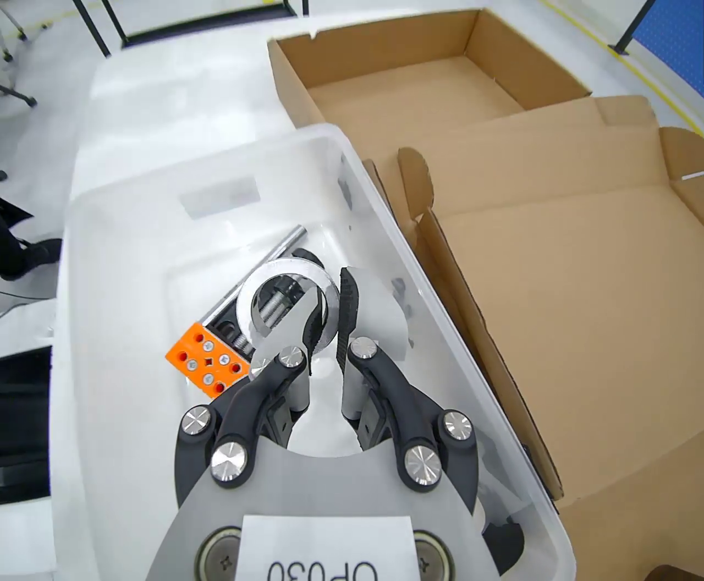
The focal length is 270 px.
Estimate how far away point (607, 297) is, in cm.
18.9
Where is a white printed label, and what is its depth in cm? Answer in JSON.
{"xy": [324, 545], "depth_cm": 4.7}
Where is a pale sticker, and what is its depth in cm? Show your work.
Pixel: (219, 195)
Edge pixels: (184, 208), (256, 187)
Apparent span = sqrt((256 - 184)**2 + (208 - 187)**2) = 75 px
Physical span ~ 5.9 cm
Depth = focal length * physical span / apparent span = 270 * 5.9 / 75 = 21.2 cm
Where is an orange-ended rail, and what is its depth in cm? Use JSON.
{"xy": [205, 361], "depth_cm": 18.1}
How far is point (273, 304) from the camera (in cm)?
21.7
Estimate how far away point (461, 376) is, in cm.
14.0
